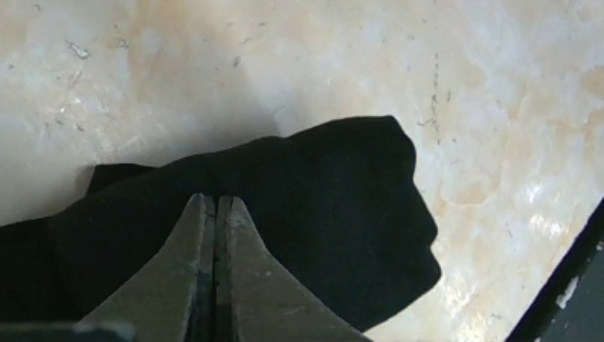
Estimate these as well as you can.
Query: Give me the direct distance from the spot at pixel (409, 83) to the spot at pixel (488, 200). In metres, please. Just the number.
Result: 0.060
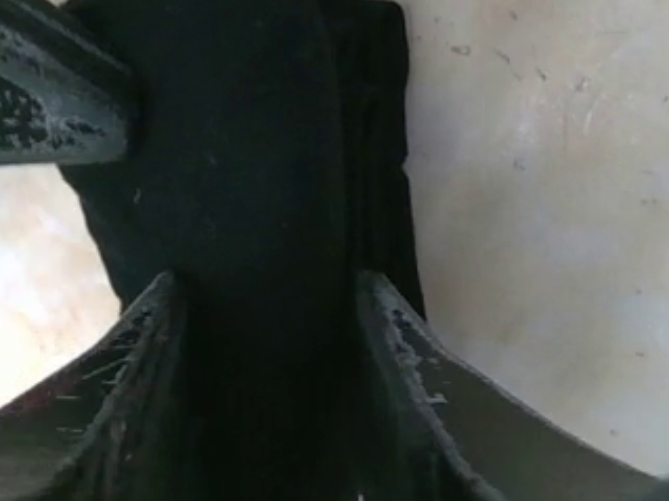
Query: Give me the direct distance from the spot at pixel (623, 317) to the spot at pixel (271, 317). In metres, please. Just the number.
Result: 0.062
